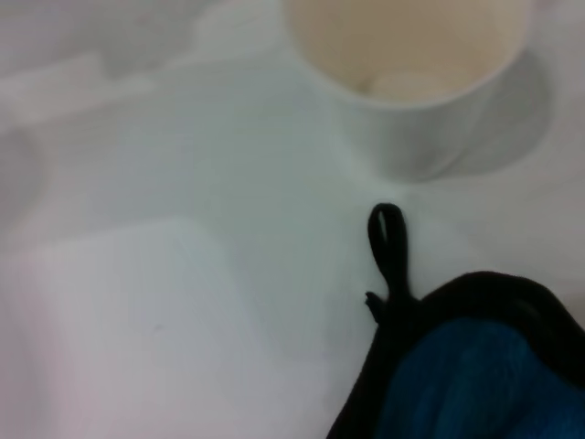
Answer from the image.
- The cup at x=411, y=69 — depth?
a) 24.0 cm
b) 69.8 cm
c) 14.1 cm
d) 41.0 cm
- a
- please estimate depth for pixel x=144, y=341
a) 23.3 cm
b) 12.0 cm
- a
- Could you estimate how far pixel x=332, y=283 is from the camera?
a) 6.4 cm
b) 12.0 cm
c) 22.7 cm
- c
